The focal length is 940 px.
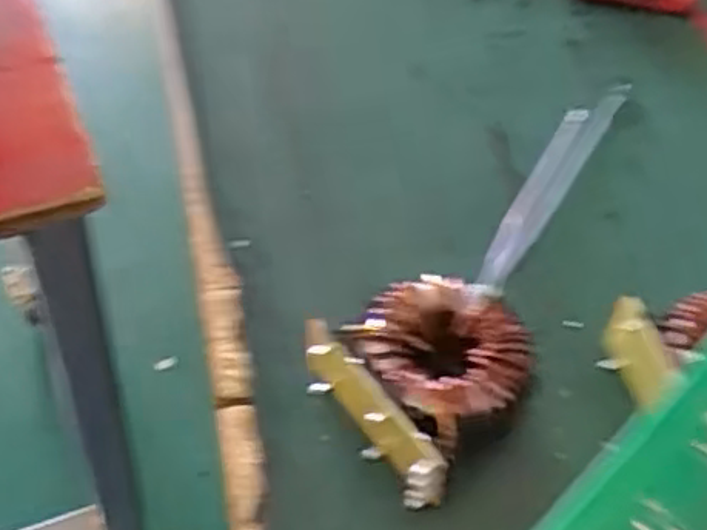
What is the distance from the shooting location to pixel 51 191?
1.500 ft

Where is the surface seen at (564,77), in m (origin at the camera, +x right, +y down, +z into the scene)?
(0.122, -0.108, 0.541)

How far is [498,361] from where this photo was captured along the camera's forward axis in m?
0.369

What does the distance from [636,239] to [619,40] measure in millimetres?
157

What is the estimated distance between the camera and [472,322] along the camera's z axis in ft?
1.242

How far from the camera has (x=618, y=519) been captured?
0.205 meters

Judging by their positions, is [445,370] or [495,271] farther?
[495,271]

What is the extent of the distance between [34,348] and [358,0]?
811 millimetres

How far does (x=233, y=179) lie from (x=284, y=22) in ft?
0.441

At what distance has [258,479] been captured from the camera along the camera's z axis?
1.218 ft

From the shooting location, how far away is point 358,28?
541 millimetres

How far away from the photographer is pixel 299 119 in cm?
49.9

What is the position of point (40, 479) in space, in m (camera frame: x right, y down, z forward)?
(-0.409, 0.281, 1.243)

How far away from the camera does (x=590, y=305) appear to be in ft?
1.443

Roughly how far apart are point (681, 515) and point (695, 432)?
0.060 ft

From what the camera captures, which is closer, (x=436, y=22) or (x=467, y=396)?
(x=467, y=396)

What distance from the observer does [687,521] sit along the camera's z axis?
20.9 centimetres

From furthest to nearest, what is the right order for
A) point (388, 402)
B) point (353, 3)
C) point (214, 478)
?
point (214, 478) → point (353, 3) → point (388, 402)

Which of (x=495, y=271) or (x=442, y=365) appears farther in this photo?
(x=495, y=271)

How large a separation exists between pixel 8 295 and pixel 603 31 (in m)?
0.854

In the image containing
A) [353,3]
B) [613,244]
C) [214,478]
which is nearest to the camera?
[613,244]

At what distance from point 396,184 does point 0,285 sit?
826 millimetres

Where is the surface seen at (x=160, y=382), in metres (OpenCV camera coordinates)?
(-0.277, 0.169, 1.360)
